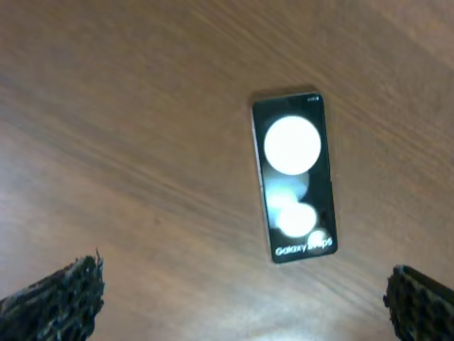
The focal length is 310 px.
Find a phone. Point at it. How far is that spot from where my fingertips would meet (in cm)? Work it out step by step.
Where the fingertips would meet: pixel (248, 279), depth ≈ 9.5 cm
Phone: pixel (289, 122), depth ≈ 29.9 cm
Forward = object depth - fingertip depth = 29.9 - 9.5 = 20.4 cm
Right of the fingertips ≈ 3.8 cm
Down from the fingertips ≈ -8.1 cm
Straight-line distance = √(forward² + right² + down²) = √(20.4² + 3.8² + (-8.1)²) = 22.3 cm
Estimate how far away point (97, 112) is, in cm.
28.2
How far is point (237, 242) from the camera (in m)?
0.312
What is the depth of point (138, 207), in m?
0.295
